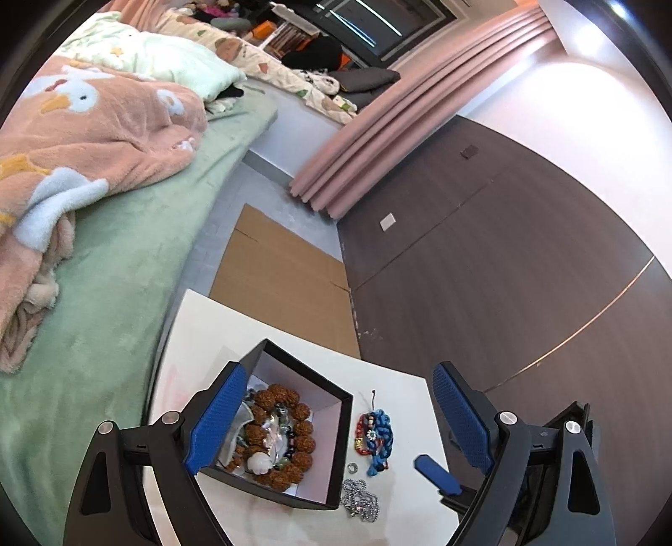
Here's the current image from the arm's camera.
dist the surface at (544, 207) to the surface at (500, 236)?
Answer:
roughly 0.218 metres
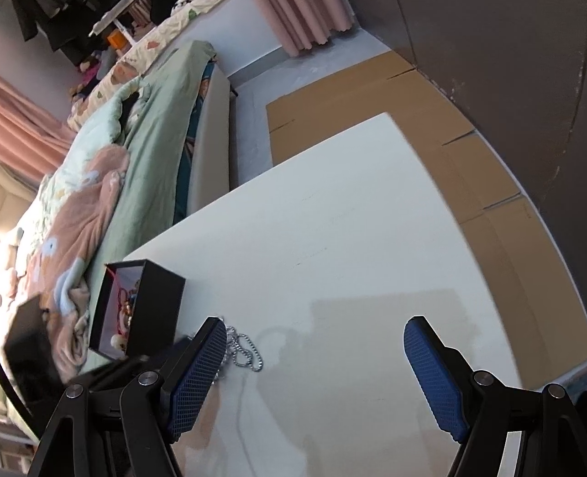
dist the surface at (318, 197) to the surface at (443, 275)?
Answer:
roughly 0.134 metres
